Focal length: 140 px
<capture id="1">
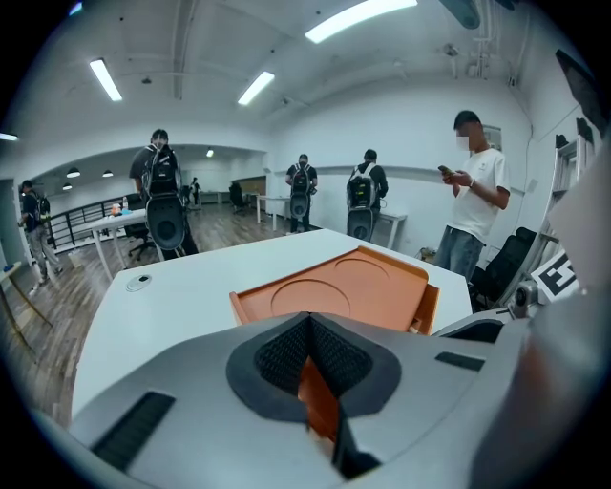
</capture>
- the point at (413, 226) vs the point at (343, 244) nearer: the point at (343, 244)
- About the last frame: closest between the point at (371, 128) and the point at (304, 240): the point at (304, 240)
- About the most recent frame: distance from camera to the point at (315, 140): 2.80m
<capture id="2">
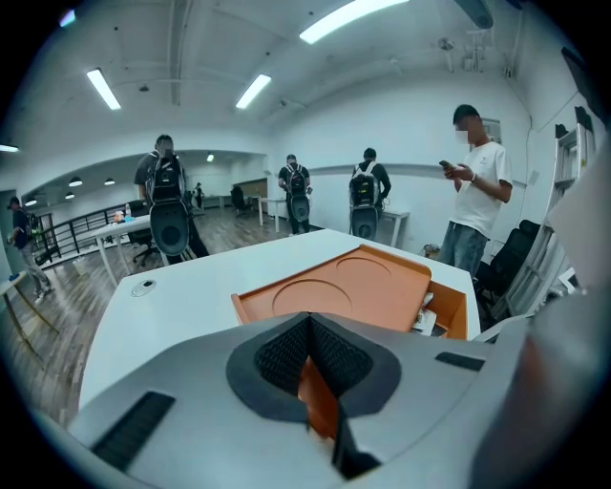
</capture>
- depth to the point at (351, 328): 0.08m
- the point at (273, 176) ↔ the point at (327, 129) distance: 2.29m
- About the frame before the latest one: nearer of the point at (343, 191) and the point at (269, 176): the point at (343, 191)
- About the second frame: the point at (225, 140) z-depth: 3.09m
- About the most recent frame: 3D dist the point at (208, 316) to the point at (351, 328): 0.22m
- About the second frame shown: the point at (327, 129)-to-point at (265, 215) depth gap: 2.43m
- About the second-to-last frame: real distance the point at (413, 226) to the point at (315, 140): 2.62m
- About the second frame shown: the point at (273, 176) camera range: 4.24m
